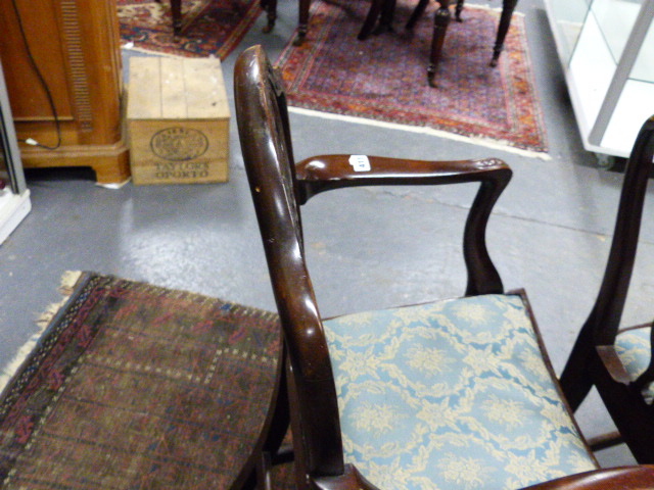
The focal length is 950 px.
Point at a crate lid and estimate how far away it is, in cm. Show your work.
Position in the image: (176, 89)
Edge pixels: (129, 86), (225, 91)
Size in pixels = √((225 − 129)² + (91 − 86)²) = 96 px
True size ≈ 30.0 cm
Depth = focal length × true size / size in pixels = 950 × 30.0 / 96 = 296.9 cm
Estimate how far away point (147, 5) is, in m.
4.231
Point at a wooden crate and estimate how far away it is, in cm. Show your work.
Position in the image: (177, 120)
Edge pixels: (171, 58), (184, 183)
Size in pixels = √((184 − 171)² + (183 − 58)²) = 126 px
True size ≈ 38.7 cm
Depth = focal length × true size / size in pixels = 950 × 38.7 / 126 = 291.8 cm
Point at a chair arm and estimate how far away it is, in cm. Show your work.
Position in the image: (391, 172)
Edge pixels: (295, 176), (510, 169)
Size in pixels = √((510 − 295)² + (176 − 169)²) = 215 px
True size ≈ 42.9 cm
Depth = focal length × true size / size in pixels = 950 × 42.9 / 215 = 189.6 cm
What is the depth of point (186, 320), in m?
2.532
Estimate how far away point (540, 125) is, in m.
3.663
